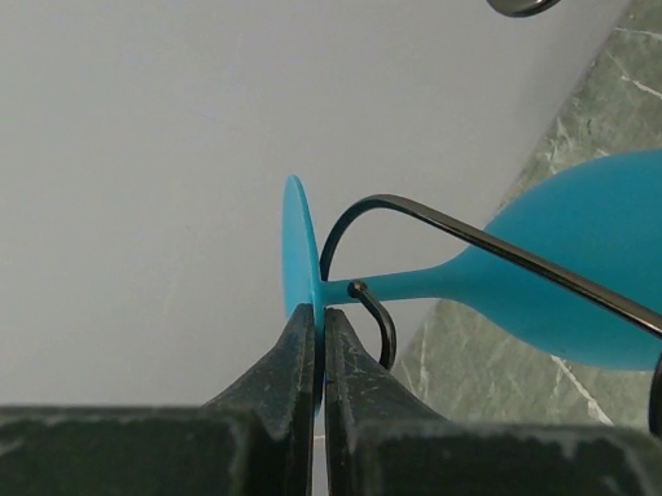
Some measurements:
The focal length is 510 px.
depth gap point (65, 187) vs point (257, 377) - 26.9 centimetres
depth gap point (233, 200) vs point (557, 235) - 26.4 centimetres
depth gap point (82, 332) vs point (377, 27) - 6.6 centimetres
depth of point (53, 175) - 35.2 centimetres
